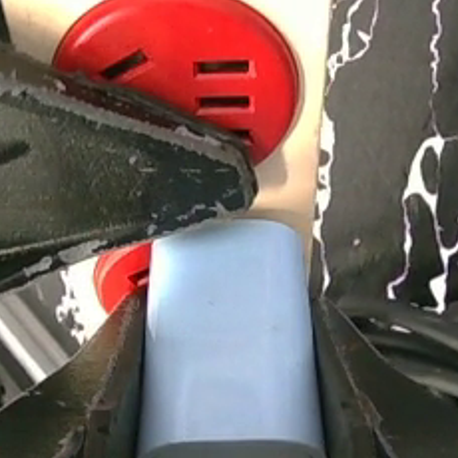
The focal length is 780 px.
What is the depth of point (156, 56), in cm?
11.0
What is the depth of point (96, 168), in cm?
11.4
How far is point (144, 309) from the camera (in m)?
0.138
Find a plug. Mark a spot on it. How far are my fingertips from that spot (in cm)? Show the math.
Where the fingertips would meet: pixel (231, 317), depth ~ 14.9 cm
Plug: pixel (229, 455), depth ~ 10.8 cm
Ahead = object depth - fingertip depth = 10.8 - 14.9 = -4.1 cm
Right of the fingertips ~ 0.0 cm
Down from the fingertips ~ 1.4 cm
Distance = sqrt(ahead**2 + right**2 + down**2) = sqrt((-4.1)**2 + 0.0**2 + 1.4**2) = 4.3 cm
